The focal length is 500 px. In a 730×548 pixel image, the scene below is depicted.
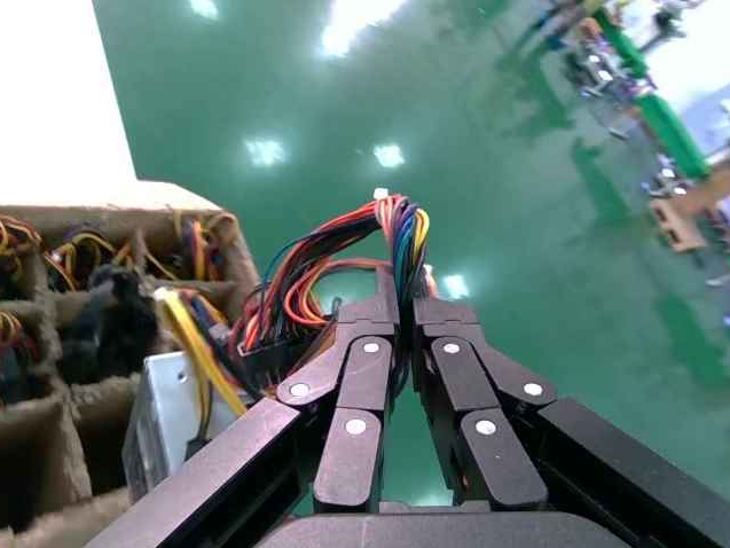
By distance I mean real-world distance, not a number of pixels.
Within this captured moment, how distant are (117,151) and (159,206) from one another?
38.4 cm

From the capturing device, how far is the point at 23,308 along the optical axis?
40.1 cm

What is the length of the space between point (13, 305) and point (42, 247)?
63 mm

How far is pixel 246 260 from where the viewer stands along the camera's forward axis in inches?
21.27

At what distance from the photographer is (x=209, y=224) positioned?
0.534m

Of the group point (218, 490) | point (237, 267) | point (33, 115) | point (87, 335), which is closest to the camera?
point (218, 490)

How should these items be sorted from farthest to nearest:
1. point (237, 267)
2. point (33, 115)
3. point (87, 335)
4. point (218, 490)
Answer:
point (33, 115), point (237, 267), point (87, 335), point (218, 490)

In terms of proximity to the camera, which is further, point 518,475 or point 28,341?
point 28,341

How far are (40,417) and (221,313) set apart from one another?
0.623 ft

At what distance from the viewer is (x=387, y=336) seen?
12.3 cm

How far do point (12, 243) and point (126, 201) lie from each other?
0.362 feet

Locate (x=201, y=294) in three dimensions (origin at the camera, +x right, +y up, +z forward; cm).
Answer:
(-16.3, -2.0, 49.8)

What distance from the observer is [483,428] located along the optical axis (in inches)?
3.49

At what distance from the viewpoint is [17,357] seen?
0.392 m

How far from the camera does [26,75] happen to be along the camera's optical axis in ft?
2.519

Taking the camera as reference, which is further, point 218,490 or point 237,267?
point 237,267

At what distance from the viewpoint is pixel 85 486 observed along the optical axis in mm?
370

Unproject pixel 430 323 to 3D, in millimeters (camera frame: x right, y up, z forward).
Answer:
(17, -13, 128)

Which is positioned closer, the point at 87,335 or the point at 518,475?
the point at 518,475

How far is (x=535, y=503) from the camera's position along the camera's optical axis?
7.4 cm

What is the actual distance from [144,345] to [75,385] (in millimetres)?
80

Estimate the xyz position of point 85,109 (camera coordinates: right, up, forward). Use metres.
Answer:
(-0.451, 0.265, 0.806)

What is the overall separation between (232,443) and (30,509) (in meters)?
0.455
